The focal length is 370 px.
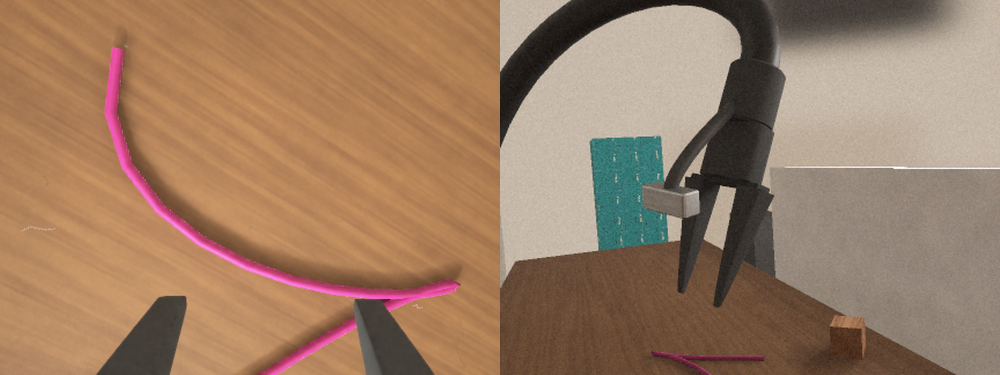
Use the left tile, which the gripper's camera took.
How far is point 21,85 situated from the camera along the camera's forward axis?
0.19 metres

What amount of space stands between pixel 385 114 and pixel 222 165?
0.314 ft

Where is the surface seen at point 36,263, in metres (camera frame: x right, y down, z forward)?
(-0.107, 0.039, 0.199)

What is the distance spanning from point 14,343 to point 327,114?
202 millimetres

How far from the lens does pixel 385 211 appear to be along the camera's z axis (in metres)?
0.21

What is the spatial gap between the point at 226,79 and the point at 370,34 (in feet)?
0.27

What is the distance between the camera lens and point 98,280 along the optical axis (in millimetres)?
202

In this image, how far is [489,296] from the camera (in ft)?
0.72

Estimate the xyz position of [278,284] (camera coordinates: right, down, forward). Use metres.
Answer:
(0.017, 0.055, 0.209)

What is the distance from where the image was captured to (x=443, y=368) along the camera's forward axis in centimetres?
22.2

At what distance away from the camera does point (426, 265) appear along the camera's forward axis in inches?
8.44

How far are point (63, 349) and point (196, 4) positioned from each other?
19.1cm

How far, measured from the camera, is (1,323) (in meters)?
0.20

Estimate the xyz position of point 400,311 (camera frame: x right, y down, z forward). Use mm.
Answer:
(91, 75, 216)

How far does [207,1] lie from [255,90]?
5.0cm

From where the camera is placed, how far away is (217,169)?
20.0 cm

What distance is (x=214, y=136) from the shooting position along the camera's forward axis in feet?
0.65
